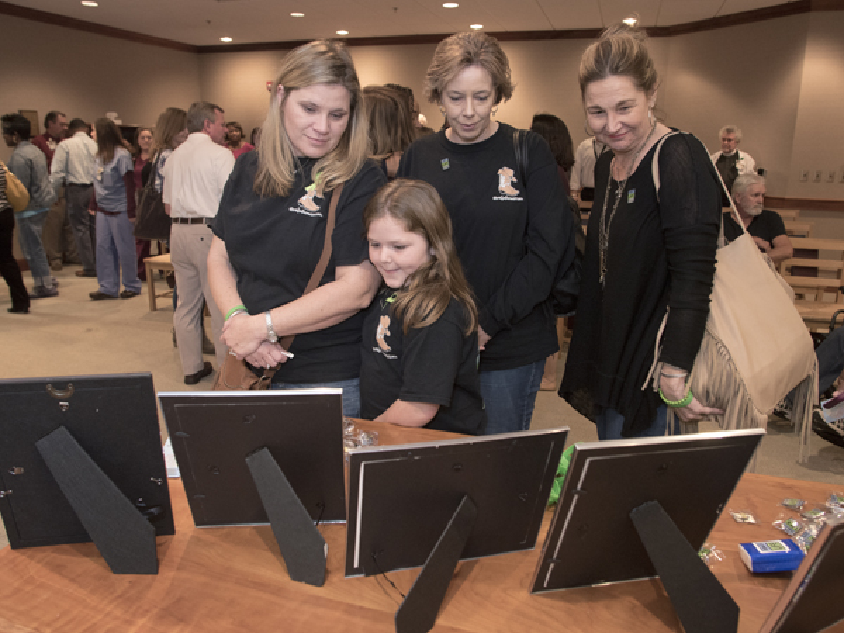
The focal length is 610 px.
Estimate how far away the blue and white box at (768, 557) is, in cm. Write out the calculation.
Opposite edges: (741, 559), (804, 553)
Physical span ≈ 11.1 cm
Span in the image = √((804 - 741)² + (559 - 553)²) = 63 px
Depth = focal length × physical span / span in the image = 610 × 11.1 / 63 = 107.5 cm
